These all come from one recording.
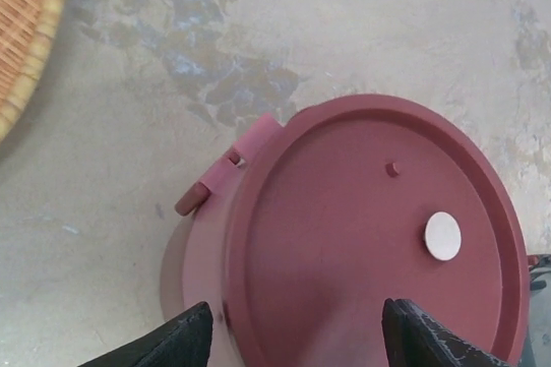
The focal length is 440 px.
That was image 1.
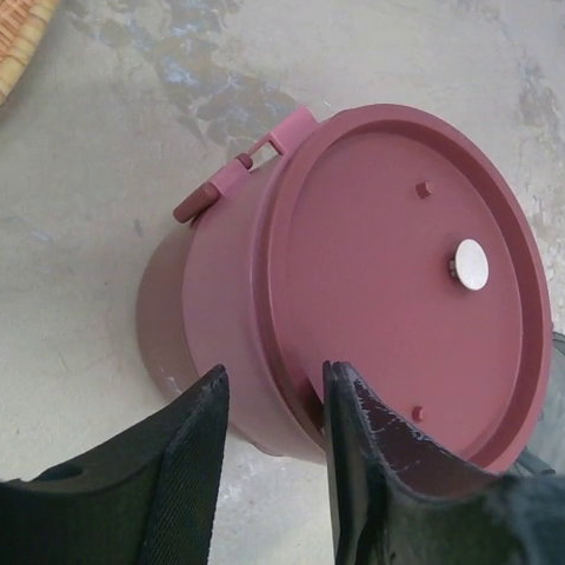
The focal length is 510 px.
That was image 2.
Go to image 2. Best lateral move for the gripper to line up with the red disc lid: right.
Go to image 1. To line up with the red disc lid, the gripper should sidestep right.
